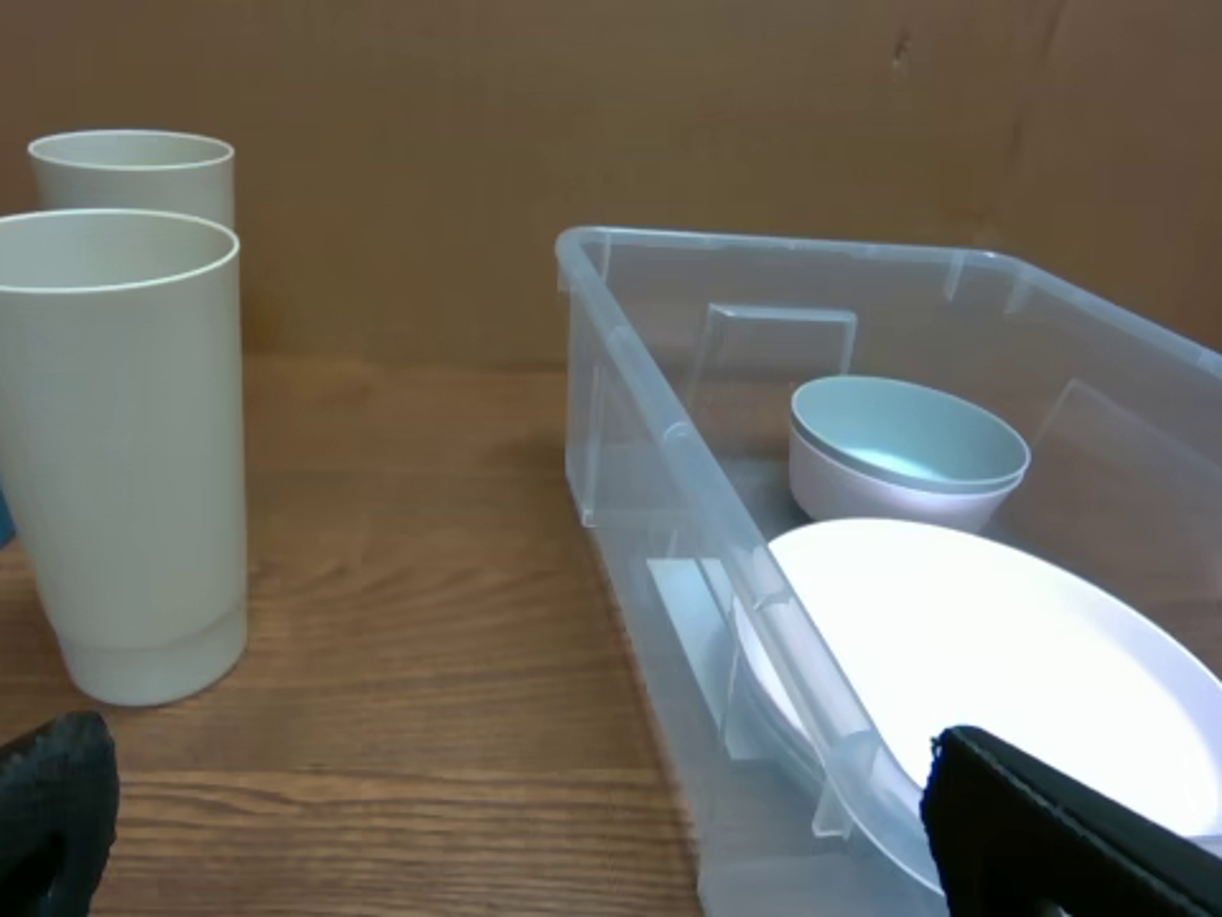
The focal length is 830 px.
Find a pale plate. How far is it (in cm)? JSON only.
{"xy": [973, 638], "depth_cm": 35.0}
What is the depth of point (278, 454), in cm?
48.1
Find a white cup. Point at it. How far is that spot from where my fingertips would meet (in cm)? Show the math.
Where the fingertips would meet: pixel (519, 753), depth ≈ 9.5 cm
White cup: pixel (85, 294), depth ≈ 22.2 cm
Forward = object depth − fingertip depth = 22.2 − 9.5 = 12.7 cm
Right of the fingertips ≈ -11.9 cm
Down from the fingertips ≈ -7.9 cm
Distance = √(forward² + right² + down²) = √(12.7² + (-11.9)² + (-7.9)²) = 19.1 cm
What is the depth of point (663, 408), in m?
0.267
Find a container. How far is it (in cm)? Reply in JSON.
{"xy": [1172, 500], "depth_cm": 37.5}
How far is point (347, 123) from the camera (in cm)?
52.8
